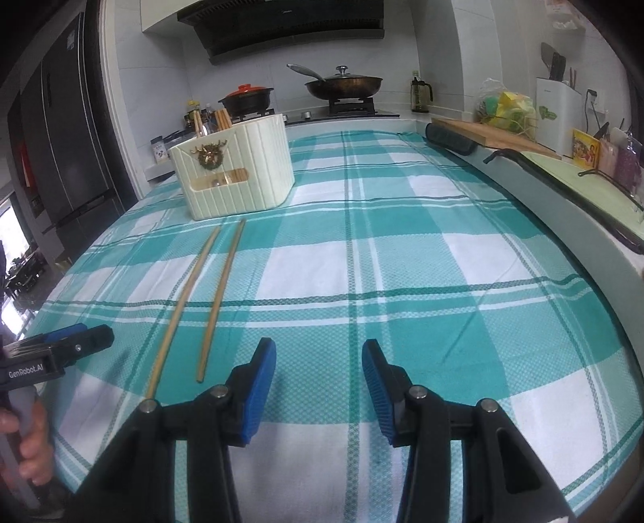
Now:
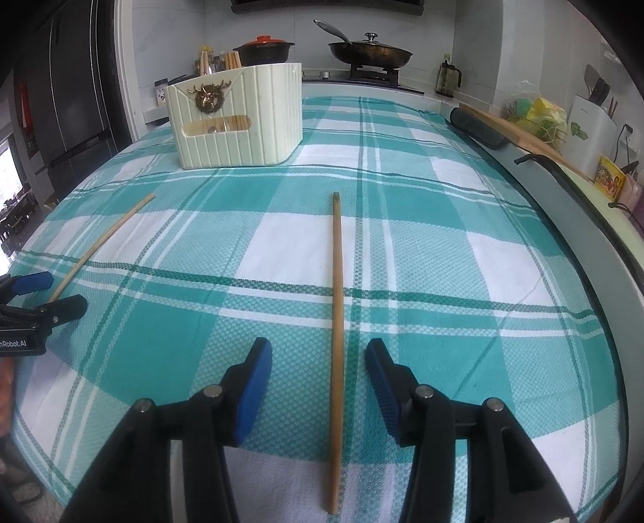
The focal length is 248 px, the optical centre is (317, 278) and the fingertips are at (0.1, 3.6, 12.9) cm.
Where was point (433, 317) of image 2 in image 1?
[416, 305]
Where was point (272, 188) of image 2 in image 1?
[275, 227]
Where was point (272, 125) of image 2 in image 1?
[267, 174]
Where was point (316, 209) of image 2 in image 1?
[313, 239]
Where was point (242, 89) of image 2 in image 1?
[237, 145]
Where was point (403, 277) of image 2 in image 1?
[388, 279]
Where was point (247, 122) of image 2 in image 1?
[245, 174]
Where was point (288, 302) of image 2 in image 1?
[299, 310]
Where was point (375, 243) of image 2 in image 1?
[363, 257]
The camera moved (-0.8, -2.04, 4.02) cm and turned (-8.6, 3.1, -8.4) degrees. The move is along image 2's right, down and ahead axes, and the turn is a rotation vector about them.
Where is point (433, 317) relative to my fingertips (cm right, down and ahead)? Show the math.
Same point in image 1: (416, 305)
Lens distortion: small
Without the rotation = (416, 305) rotated by (8.6, -3.1, 8.4) degrees = (398, 280)
Shift in y = 280 - 317 = -37 px
Pixels from centre = 280 - 278 = 2 px
Depth = (focal length * move down - pixels from centre * move ahead) / shift = (248 * (-2.04) - 2 * 4.02) / (-37) = (-505.92 - 8.04) / (-37) = -513.96 / (-37) = 13.9 cm
Right of the camera: about 7.1 cm
Down from the camera: about 2.4 cm
From the fingertips = (right, down, depth) - fingertips = (7.1, 2.4, 13.9) - (0.1, 3.6, 12.9) = (7.0, -1.2, 1.0) cm
Between the fingers? no
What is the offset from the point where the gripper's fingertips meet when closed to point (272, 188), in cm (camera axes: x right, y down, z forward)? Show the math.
Same point in image 1: (275, 227)
Lens distortion: small
Without the rotation = (275, 227) rotated by (8.6, -3.1, 8.4) degrees = (270, 179)
Shift in y = 179 - 188 = -9 px, too small to triangulate
Estimated depth: about 23.2 cm
Right of the camera: about -4.5 cm
Down from the camera: about -9.0 cm
From the fingertips = (right, down, depth) - fingertips = (-4.5, -9.0, 23.2) - (0.1, 3.6, 12.9) = (-4.6, -12.6, 10.3) cm
Between the fingers? no
